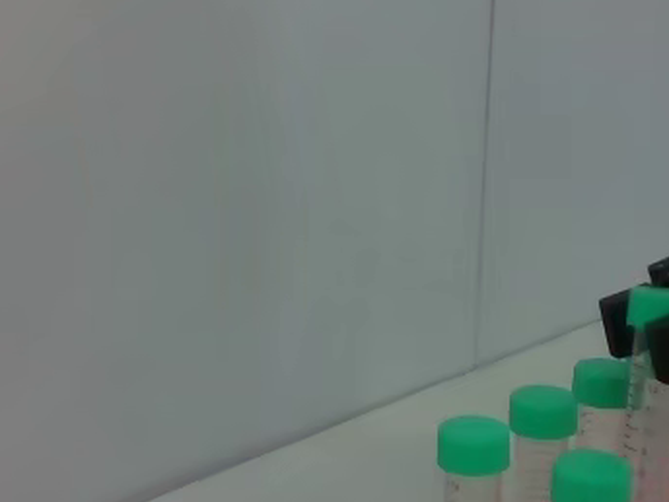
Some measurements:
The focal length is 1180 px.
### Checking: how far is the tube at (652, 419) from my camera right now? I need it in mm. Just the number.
361

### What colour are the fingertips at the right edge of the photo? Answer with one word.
Black

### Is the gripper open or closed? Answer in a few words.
Apparently closed around a tube

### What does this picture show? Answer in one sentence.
Several clear tubes with green caps stand on a white surface in front of pale panels, with black gripper fingers around one of them at the right edge.

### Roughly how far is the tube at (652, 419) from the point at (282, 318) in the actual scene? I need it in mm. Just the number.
261

